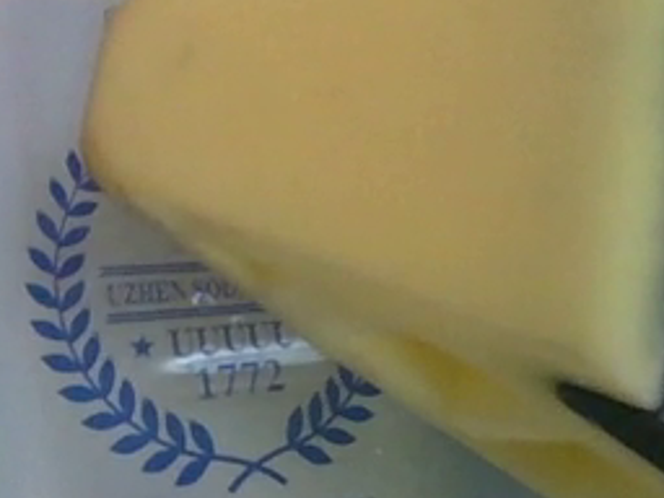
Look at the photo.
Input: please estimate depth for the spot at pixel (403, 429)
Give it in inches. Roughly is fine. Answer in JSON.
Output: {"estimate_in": 3}
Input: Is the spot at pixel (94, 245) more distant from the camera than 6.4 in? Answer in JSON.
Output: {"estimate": false}
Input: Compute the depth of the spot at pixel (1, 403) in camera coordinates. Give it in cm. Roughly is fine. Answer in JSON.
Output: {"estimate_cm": 7}
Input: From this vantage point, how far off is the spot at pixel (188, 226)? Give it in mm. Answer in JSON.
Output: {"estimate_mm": 66}
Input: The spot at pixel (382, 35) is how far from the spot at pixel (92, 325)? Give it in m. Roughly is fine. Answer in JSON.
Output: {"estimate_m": 0.03}
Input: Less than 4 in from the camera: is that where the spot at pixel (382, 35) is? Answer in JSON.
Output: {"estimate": true}
